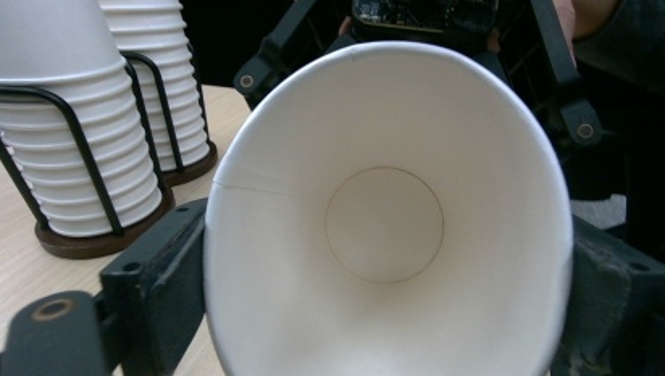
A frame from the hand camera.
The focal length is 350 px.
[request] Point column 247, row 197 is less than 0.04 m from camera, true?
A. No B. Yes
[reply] A
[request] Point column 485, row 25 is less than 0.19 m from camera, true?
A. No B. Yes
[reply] B
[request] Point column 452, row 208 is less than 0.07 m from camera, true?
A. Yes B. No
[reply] B
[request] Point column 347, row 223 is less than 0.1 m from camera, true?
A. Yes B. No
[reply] B
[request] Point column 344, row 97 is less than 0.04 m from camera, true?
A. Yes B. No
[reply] B
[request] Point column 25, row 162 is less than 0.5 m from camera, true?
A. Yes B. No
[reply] A
